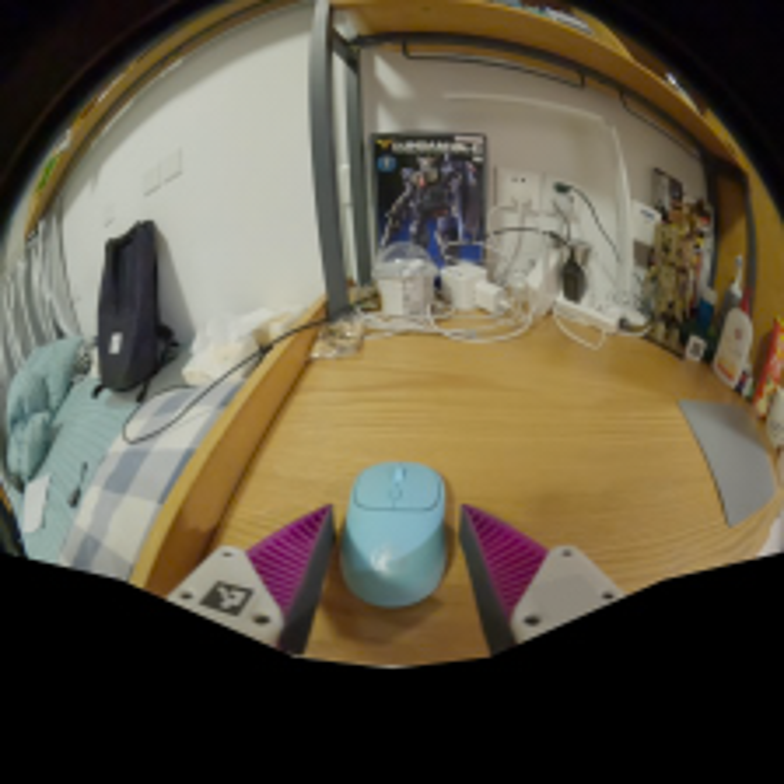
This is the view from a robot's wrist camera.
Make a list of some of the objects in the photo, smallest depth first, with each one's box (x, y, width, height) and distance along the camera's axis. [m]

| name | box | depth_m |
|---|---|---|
| Gundam model kit box | [371, 133, 115, 133] | 0.418 |
| white power strip | [553, 294, 67, 38] | 0.432 |
| white power adapter | [476, 280, 28, 35] | 0.437 |
| white wall socket | [542, 175, 42, 49] | 0.443 |
| white wall socket | [497, 168, 45, 42] | 0.447 |
| white power adapter | [441, 262, 45, 50] | 0.453 |

